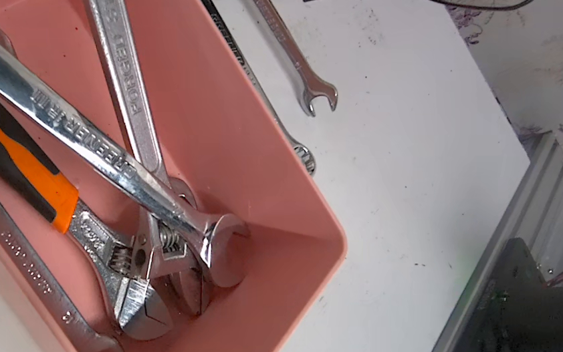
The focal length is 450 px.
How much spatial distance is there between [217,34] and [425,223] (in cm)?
31.9

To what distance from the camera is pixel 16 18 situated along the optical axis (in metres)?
0.244

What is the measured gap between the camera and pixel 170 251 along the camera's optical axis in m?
0.259

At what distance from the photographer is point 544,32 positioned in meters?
0.690

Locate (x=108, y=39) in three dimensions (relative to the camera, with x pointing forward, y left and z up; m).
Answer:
(0.221, 0.088, 0.066)

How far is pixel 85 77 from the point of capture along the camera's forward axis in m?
0.267

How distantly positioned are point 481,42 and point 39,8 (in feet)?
2.027

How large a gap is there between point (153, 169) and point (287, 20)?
22.8cm

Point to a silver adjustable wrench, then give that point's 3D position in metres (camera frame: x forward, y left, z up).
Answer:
(112,15), at (0.221, 0.086, 0.077)

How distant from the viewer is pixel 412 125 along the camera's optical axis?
0.518 m

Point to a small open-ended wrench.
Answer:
[27,265]

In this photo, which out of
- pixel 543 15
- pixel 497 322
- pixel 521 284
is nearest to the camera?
pixel 497 322

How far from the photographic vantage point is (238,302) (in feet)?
0.864

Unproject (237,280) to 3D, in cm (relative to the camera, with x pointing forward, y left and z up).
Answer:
(28.1, 2.9, -6.1)

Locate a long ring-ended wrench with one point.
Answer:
(14, 84)

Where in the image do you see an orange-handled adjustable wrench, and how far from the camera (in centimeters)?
(0, 141), 20.8 centimeters

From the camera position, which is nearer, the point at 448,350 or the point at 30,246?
the point at 30,246

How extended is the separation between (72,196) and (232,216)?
0.100m

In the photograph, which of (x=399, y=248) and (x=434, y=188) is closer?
(x=399, y=248)

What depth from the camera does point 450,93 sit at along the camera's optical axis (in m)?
0.587

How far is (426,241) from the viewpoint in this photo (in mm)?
483
